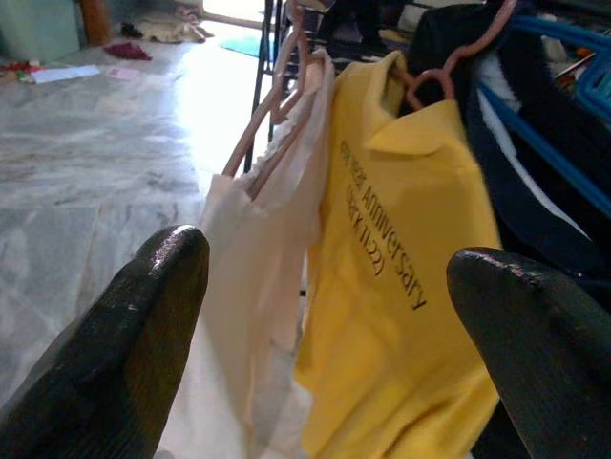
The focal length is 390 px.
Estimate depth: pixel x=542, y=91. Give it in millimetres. 292
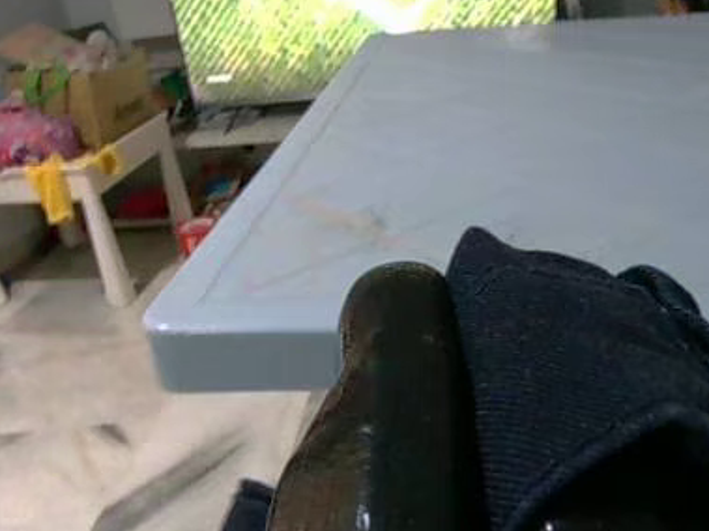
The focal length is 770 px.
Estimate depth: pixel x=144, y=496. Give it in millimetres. 1350
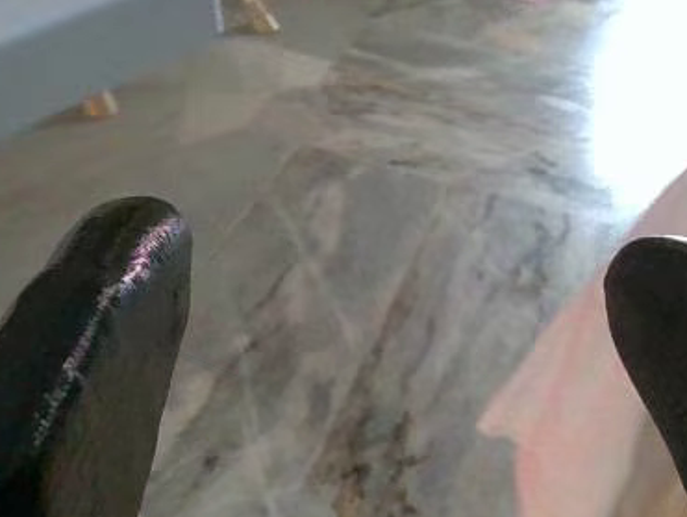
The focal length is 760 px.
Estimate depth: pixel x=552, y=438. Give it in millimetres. 454
